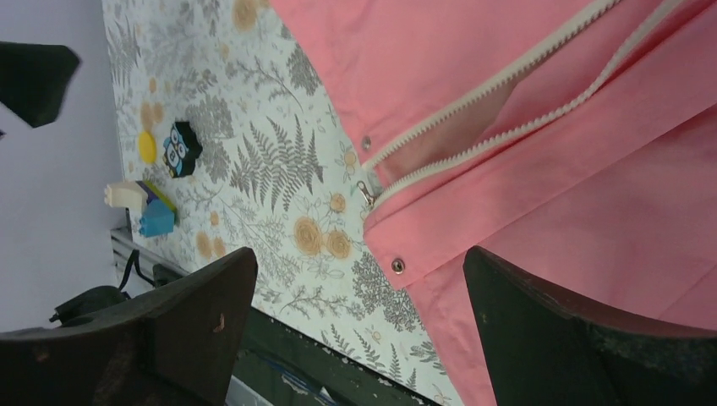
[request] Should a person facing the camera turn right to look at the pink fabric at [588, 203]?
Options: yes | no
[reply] no
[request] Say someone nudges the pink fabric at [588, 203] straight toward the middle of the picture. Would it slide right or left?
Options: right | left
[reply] left
